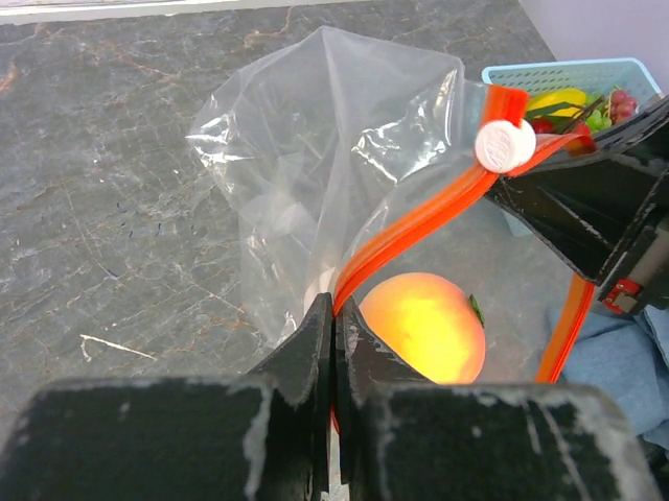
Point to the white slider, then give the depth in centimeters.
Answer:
(505, 144), 12.0 centimeters

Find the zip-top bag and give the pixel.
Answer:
(314, 157)

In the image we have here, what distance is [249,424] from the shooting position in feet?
0.104

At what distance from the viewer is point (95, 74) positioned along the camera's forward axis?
1.492ft

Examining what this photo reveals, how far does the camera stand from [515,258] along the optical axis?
510mm

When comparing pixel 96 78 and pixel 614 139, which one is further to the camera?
pixel 96 78

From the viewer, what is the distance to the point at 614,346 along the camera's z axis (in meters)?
0.449

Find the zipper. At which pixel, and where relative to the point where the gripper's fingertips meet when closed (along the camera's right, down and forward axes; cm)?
(418,224), offset (2.7, -2.7, -1.8)

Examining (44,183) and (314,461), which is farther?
(44,183)

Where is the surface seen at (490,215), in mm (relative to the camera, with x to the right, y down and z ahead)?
(193, -44, 524)

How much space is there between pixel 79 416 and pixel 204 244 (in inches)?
15.92

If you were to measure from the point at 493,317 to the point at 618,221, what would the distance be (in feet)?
1.043

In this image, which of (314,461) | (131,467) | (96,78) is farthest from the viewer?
(96,78)

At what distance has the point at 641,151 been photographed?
15.3cm

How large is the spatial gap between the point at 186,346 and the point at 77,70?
0.335 metres

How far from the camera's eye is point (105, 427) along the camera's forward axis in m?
0.031

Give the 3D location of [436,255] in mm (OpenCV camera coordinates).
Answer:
(113, 6, 482)

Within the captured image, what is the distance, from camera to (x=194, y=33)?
1.670 ft

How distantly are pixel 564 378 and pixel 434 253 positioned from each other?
0.626 feet

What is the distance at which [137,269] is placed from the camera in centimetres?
39.2
